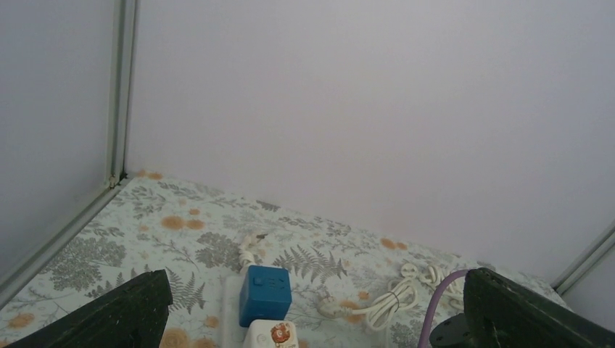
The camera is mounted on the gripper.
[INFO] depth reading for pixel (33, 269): 435mm.
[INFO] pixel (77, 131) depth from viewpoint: 526mm.
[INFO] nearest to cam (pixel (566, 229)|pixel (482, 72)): Pixel (482, 72).
